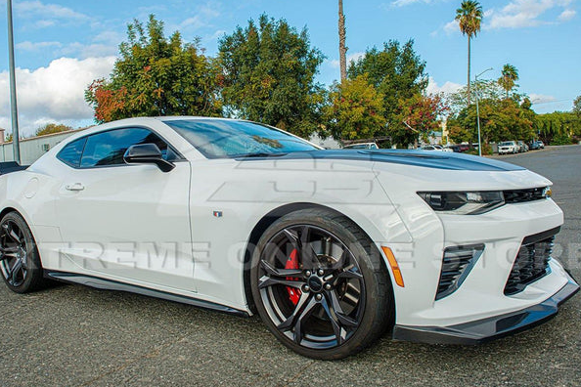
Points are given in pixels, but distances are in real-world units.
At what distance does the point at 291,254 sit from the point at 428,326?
29.8 inches

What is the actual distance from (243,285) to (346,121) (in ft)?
116

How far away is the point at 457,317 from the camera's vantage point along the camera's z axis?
2.14m

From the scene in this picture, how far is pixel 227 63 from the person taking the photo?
3751 cm

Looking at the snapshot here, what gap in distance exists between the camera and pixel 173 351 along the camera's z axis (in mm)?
2635

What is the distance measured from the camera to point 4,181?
13.9 feet

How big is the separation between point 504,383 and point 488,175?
0.96 meters

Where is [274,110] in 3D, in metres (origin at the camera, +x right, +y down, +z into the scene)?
(-1.08, -5.54, 32.01)

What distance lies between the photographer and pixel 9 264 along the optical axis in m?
4.13

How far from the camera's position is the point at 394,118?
48.3 metres

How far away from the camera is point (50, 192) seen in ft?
12.1

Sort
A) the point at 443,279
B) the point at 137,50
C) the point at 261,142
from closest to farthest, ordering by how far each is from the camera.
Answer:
1. the point at 443,279
2. the point at 261,142
3. the point at 137,50

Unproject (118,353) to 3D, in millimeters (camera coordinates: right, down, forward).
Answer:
(-956, 890, 2642)

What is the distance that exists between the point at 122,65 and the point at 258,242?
1468 centimetres

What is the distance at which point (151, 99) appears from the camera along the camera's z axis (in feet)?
48.5

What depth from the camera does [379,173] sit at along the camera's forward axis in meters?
2.30

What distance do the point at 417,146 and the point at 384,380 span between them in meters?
55.2

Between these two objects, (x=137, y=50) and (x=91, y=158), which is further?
(x=137, y=50)

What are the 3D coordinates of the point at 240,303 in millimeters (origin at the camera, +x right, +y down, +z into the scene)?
(-282, 616, 2663)

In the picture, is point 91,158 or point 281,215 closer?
point 281,215

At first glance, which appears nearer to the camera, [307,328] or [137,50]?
[307,328]

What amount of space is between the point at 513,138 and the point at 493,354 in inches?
2755

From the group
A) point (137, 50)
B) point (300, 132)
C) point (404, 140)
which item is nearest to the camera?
point (137, 50)
